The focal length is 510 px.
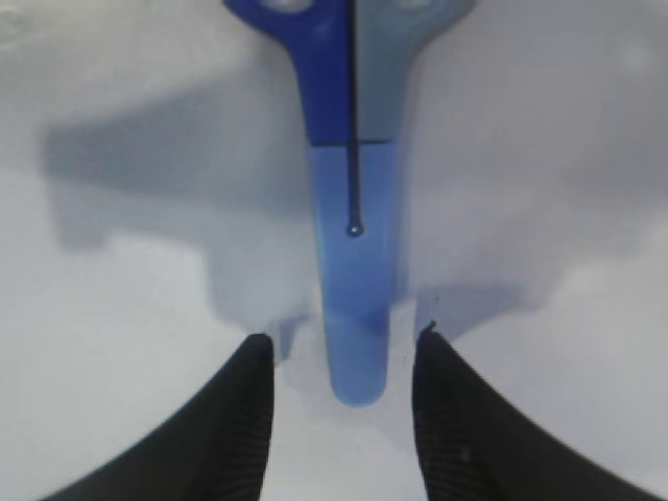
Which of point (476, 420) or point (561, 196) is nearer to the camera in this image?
point (476, 420)

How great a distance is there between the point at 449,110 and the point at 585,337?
7.1 centimetres

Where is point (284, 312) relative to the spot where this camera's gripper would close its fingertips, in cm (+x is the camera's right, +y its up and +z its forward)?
(-1.5, 1.2, 0.6)

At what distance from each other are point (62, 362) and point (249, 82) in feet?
0.278

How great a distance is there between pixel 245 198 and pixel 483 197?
0.177ft

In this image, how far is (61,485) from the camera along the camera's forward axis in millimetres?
146

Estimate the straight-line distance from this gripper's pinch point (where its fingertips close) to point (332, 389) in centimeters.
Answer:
1.5

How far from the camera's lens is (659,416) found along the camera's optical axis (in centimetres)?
14.5

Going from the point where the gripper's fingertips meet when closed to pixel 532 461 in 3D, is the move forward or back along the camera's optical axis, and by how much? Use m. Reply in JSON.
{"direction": "back", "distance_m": 0.050}

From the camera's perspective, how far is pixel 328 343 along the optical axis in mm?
126

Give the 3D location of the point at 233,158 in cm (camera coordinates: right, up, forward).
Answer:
(-2.2, 1.6, 11.1)

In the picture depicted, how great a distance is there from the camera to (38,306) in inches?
4.85

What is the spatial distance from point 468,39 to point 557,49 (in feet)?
0.061

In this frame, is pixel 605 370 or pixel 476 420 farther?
pixel 605 370

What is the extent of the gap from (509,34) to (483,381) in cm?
6.8

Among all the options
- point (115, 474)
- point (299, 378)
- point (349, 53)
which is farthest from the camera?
point (299, 378)

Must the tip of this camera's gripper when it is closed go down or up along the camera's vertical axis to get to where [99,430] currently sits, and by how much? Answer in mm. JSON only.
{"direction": "down", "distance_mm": 21}

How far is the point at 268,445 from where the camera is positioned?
112mm

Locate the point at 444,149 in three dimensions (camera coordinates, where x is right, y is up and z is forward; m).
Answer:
(0.024, 0.018, 0.112)

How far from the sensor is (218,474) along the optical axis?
7.1 centimetres

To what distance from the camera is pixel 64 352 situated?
12.9cm

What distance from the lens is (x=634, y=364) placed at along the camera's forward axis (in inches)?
5.41

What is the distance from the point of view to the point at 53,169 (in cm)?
11.1

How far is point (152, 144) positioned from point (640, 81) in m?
0.103

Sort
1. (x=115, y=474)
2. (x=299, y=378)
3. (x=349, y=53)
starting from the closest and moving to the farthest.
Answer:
(x=115, y=474) → (x=349, y=53) → (x=299, y=378)

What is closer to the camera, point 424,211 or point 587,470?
point 587,470

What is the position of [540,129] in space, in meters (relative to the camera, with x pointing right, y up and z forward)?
(0.044, 0.022, 0.112)
